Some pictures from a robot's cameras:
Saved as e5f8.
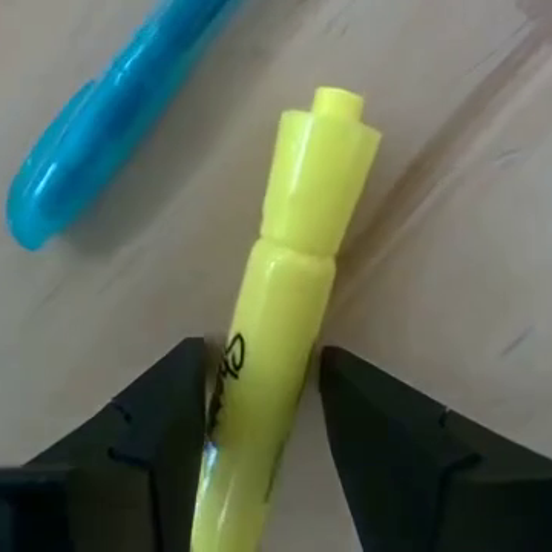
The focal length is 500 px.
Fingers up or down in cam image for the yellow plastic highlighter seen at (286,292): up
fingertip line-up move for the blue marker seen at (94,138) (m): left by 0.031, then up by 0.049
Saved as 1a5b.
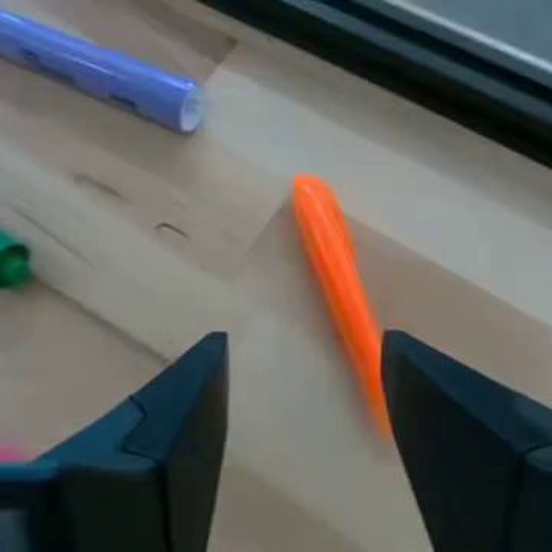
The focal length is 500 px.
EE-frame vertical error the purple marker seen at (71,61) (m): up by 0.064
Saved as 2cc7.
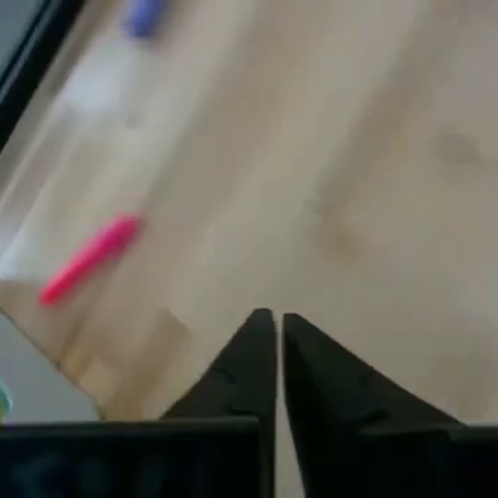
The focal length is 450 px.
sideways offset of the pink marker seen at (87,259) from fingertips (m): left by 0.110
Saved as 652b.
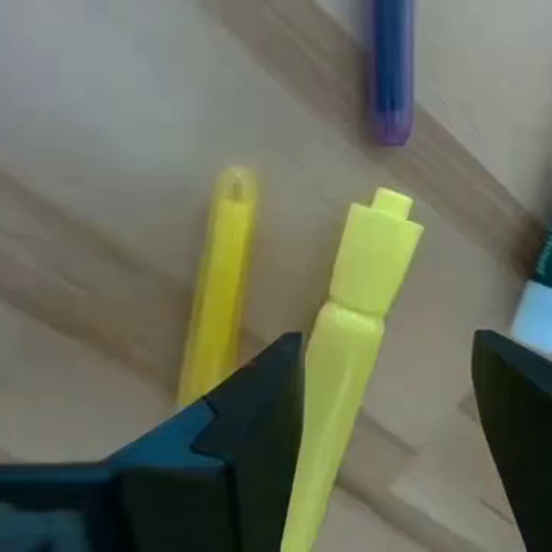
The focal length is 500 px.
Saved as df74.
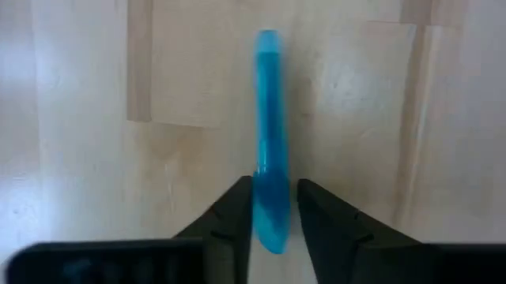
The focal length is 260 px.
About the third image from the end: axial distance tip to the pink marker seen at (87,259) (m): 0.175
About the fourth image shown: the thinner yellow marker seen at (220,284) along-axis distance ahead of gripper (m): 0.019
